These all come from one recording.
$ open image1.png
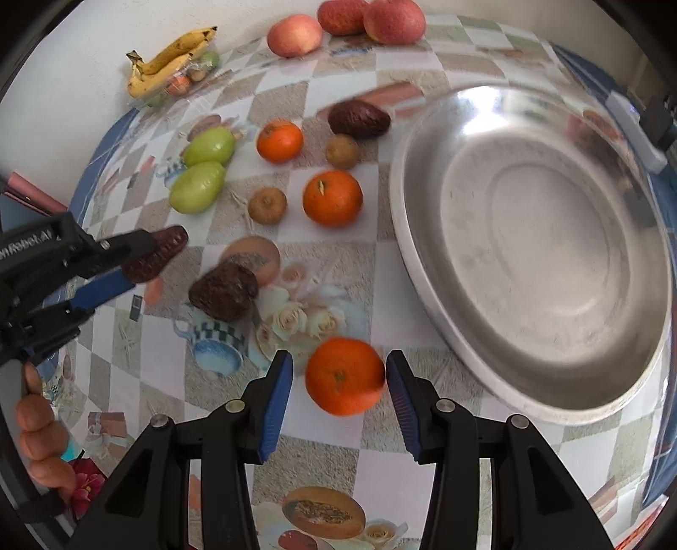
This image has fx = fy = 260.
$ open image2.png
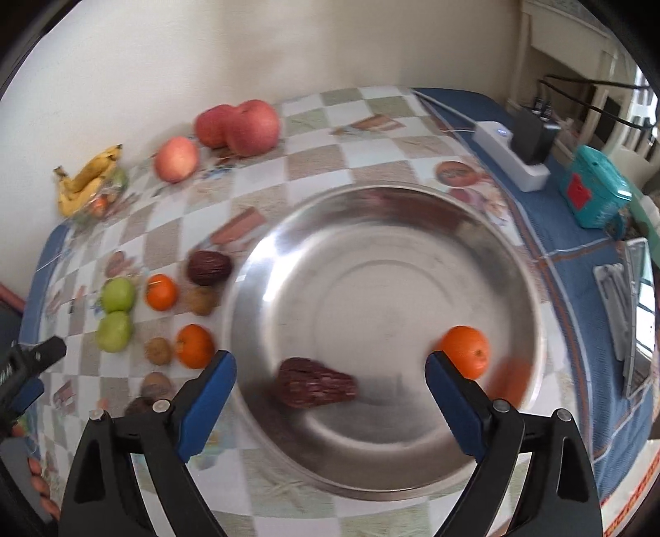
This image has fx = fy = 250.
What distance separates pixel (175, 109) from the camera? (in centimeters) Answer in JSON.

{"value_cm": 31.6}

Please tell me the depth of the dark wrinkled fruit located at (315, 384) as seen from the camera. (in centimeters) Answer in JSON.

{"value_cm": 14.4}

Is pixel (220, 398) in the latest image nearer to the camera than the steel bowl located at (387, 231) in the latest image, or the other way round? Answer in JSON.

{"value": "pixel (220, 398) in the latest image"}

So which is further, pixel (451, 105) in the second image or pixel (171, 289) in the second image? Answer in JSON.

{"value": "pixel (451, 105) in the second image"}

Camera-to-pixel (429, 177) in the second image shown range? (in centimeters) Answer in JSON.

{"value_cm": 22.1}

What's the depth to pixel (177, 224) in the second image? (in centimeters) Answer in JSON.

{"value_cm": 25.2}

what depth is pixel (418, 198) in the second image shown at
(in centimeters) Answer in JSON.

{"value_cm": 19.1}

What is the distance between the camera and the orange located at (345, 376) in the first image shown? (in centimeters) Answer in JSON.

{"value_cm": 10.6}

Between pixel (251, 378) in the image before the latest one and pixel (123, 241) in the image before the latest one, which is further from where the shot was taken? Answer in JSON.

{"value": "pixel (251, 378) in the image before the latest one"}

